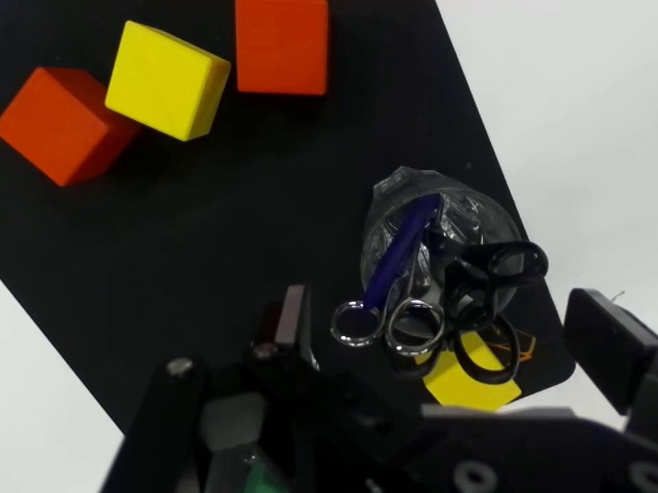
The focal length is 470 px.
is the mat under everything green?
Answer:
No, the mat is black.
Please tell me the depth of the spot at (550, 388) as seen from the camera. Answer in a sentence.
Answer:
The spot at (550, 388) lies at roughly 38.3 cm from the camera.
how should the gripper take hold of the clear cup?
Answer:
Grip it gently by the sides and keep it upright so its contents don't spill.
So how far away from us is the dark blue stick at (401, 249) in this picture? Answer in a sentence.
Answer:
Measured from the camera, the dark blue stick at (401, 249) is 23.9 cm away.
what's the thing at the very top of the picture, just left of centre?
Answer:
A red block
